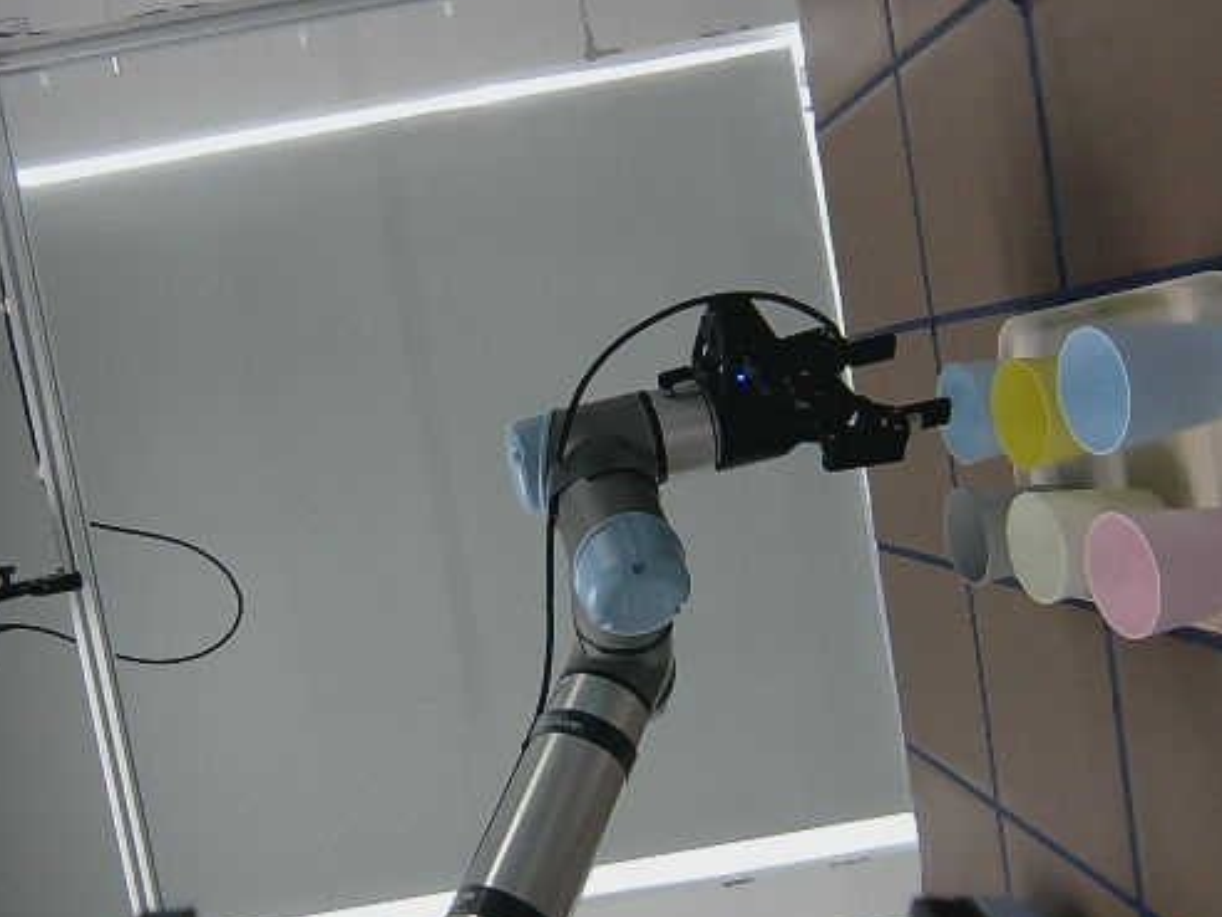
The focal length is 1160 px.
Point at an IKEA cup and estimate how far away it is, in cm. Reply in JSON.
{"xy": [1166, 570], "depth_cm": 64.5}
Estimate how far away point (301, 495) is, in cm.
238.7
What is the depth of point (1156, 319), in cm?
73.8
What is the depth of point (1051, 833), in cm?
101.1
